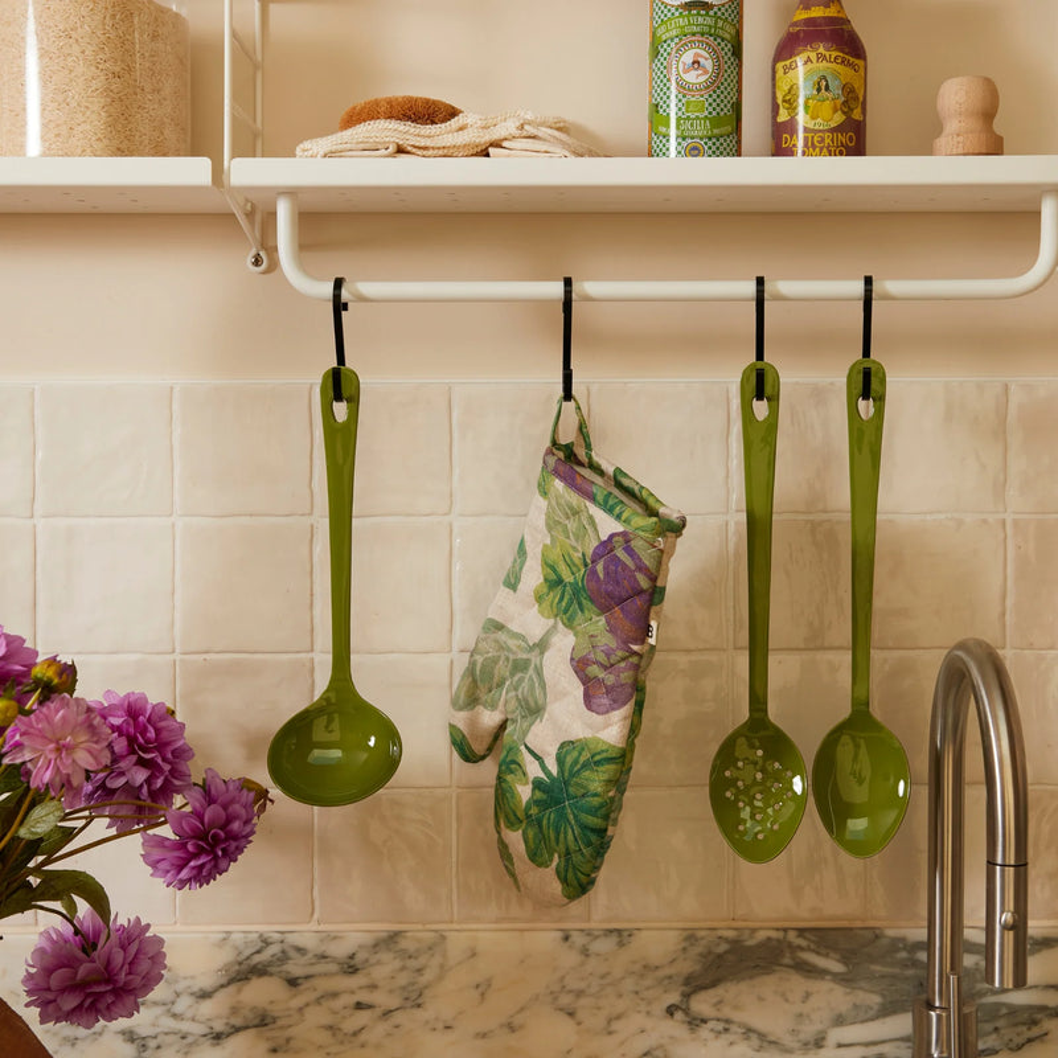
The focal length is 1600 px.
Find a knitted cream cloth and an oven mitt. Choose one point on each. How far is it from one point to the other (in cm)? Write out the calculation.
Knitted cream cloth: at (454, 139), depth ≈ 110.4 cm
Oven mitt: at (568, 668), depth ≈ 111.4 cm
Difference in the image plane ≈ 37.5 cm
Depth difference = 111.4 − 110.4 = 1.0 cm
Straight-line distance = √(difference in the image plane² + depth difference²) = √(37.5² + 1.0²) = 37.5 cm
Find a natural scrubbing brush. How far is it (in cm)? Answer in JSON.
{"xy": [398, 111], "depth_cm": 111.5}
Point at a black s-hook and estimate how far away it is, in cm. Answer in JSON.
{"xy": [337, 335], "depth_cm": 114.9}
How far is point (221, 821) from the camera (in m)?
1.078
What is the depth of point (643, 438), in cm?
122.9
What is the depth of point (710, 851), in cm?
123.6
